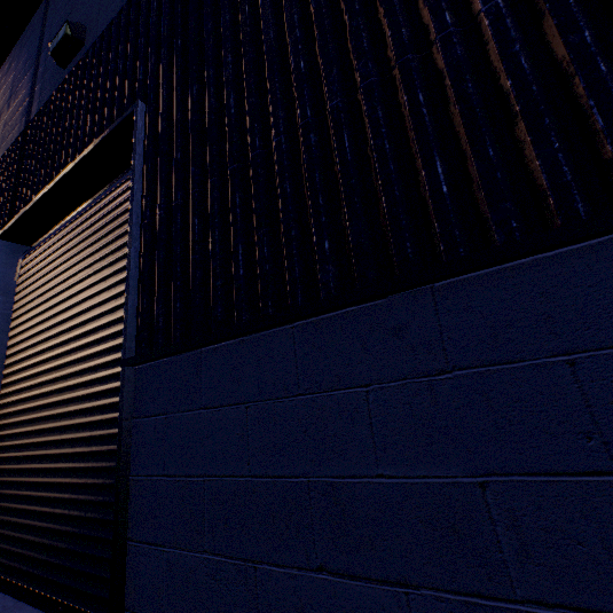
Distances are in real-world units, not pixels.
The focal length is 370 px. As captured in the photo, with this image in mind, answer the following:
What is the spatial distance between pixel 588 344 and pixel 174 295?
1.88 m

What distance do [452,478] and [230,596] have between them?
1.06m

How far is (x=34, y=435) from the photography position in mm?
3343

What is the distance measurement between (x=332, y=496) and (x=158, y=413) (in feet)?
3.65

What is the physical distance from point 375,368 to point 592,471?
632 mm

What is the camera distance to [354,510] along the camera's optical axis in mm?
1280

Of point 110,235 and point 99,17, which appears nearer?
point 110,235

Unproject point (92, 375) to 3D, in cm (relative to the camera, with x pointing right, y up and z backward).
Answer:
(-168, -53, -292)

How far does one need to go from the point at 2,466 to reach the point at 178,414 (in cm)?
302

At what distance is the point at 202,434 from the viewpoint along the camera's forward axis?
1.78 m

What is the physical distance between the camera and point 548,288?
104 centimetres

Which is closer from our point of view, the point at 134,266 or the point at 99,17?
the point at 134,266

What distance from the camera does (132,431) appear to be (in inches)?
83.3

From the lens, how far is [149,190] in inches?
97.3

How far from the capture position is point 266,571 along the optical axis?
1.45 metres

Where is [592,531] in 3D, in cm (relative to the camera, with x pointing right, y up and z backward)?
(70, -54, -92)

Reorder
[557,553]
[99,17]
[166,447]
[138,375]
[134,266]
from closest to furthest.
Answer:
[557,553] < [166,447] < [138,375] < [134,266] < [99,17]

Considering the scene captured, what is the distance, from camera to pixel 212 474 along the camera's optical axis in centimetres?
170

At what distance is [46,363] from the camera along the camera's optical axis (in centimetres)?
347

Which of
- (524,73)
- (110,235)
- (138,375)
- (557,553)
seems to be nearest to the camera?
(557,553)

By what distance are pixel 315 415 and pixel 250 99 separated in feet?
5.58

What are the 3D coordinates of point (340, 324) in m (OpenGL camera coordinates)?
(0.13, -0.07, -1.42)

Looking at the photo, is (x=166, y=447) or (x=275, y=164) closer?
(x=275, y=164)
